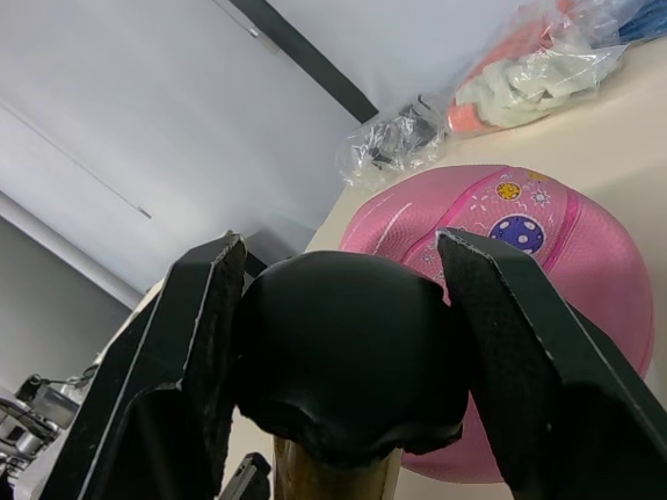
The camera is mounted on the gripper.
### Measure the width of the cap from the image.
3.9 cm

